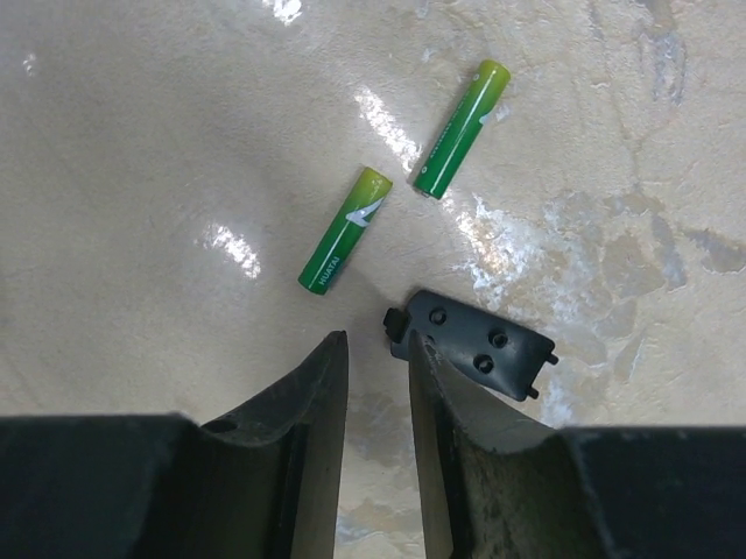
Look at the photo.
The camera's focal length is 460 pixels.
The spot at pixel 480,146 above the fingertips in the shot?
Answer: yes
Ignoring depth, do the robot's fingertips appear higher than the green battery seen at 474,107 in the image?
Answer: no
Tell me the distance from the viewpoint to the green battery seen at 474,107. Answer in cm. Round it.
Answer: 14
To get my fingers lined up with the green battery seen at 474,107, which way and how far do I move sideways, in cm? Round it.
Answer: right 3
